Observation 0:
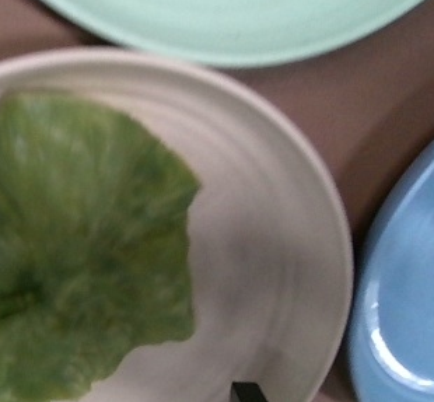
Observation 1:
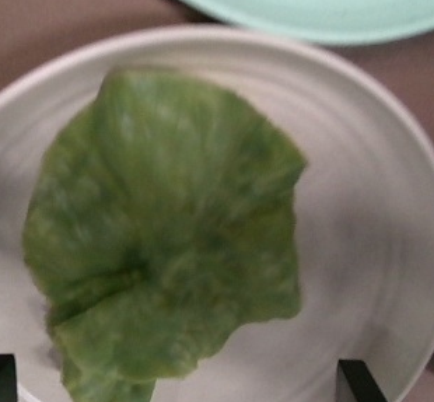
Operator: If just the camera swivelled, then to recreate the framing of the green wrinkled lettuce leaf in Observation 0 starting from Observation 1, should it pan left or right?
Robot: right
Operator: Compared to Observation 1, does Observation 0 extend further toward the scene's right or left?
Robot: right
